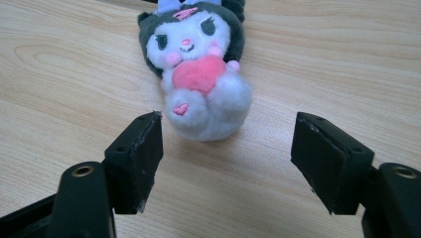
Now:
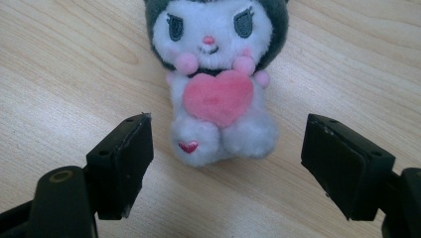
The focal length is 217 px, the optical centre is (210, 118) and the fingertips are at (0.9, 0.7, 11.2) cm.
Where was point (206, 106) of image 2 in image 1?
[190, 75]
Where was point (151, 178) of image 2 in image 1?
[158, 180]
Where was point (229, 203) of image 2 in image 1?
[237, 193]
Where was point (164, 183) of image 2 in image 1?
[170, 184]
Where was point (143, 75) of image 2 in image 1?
[143, 97]
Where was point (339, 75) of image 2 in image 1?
[302, 69]
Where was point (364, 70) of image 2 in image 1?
[323, 62]
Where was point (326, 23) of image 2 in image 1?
[279, 38]
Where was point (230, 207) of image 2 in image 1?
[239, 197]
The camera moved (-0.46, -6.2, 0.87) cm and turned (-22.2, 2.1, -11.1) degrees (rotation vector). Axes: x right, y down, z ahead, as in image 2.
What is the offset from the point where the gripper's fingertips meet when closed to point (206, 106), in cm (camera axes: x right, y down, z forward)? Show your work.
Same point in image 1: (190, 75)
Lens distortion: small
With the camera's turn undone = (190, 75) rotated by (22.2, -2.1, 11.1) degrees = (197, -30)
Disparity in y = -30 − 106 = -136 px
Pixels from centre = -30 − 118 = -148 px
Depth = (focal length × move down − pixels from centre × move ahead) / disparity = (217 × (-6.2) − (-148) × 0.87) / (-136) = (-1345.4 − (-128.76)) / (-136) = -1216.64 / (-136) = 8.9 cm
Right of the camera = (x − centre x) × depth / focal length = (206 − 210) × 8.9 / 217 = -0.2 cm
Down from the camera = (y − centre y) × depth / focal length = (106 − 118) × 8.9 / 217 = -0.5 cm
Offset = (right, down, depth) − fingertips = (-0.2, -0.5, 8.9) − (0.9, 0.7, 11.2) = (-1.1, -1.2, -2.3) cm
Between the fingers? maybe
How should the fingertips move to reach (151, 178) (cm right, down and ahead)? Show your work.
Same point in image 1: (158, 180)
Lens distortion: small
With the camera's turn undone = (158, 180) rotated by (22.2, -2.1, 11.1) degrees = (148, 83)
Disparity in y = 83 − 178 = -95 px
Pixels from centre = 83 − 118 = -35 px
Depth = (focal length × move down − pixels from centre × move ahead) / disparity = (217 × (-6.2) − (-35) × 0.87) / (-95) = (-1345.4 − (-30.45)) / (-95) = -1314.95 / (-95) = 13.8 cm
Right of the camera = (x − centre x) × depth / focal length = (151 − 210) × 13.8 / 217 = -3.8 cm
Down from the camera = (y − centre y) × depth / focal length = (178 − 118) × 13.8 / 217 = 3.8 cm
Offset = (right, down, depth) − fingertips = (-3.8, 3.8, 13.8) − (0.9, 0.7, 11.2) = (-4.7, 3.1, 2.6) cm
Between the fingers? no
